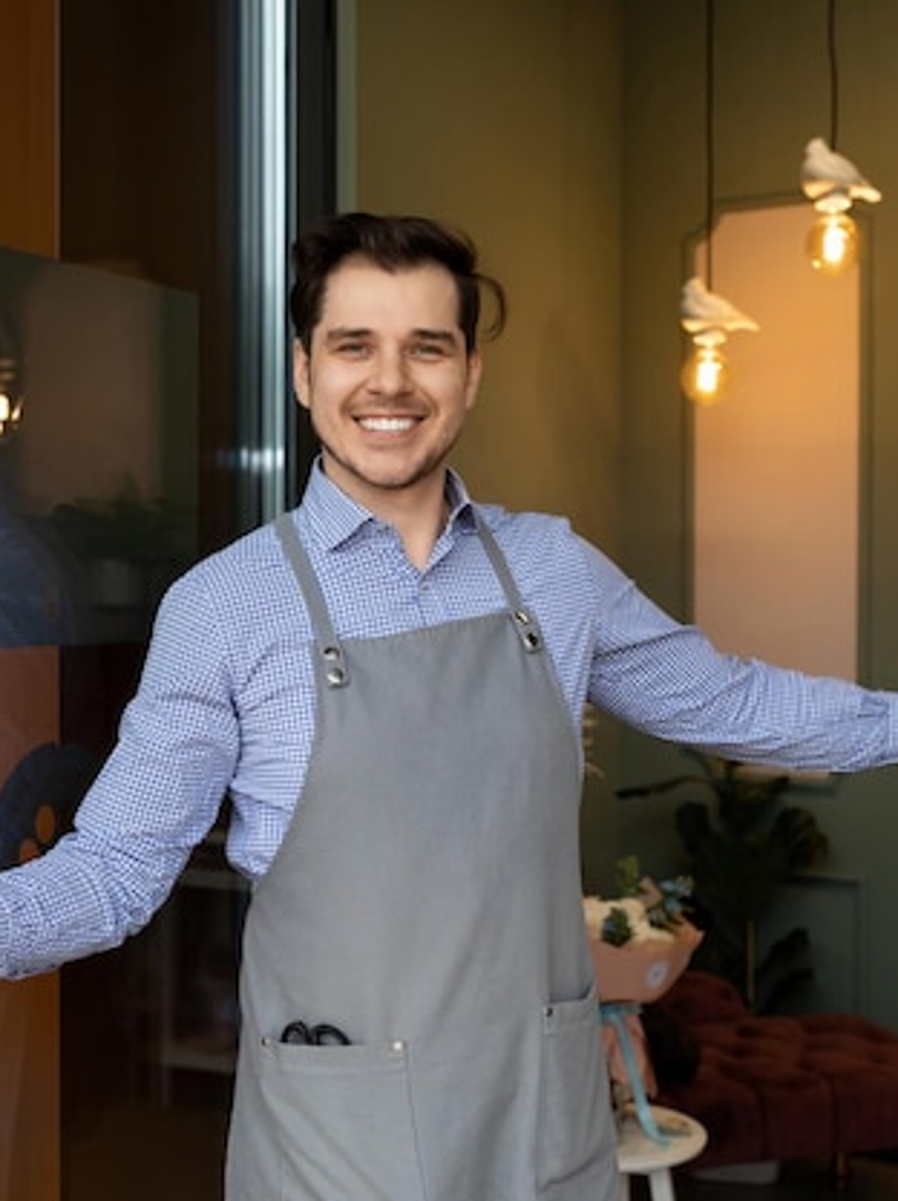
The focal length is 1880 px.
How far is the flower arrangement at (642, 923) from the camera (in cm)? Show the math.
Endpoints: (632, 858), (632, 1006)
Physical size ≈ 24.1 cm
Size in the image = 1006 − 858 = 148 px
Depth = focal length × physical size ÷ size in the image = 1880 × 24.1 ÷ 148 = 306.1 cm
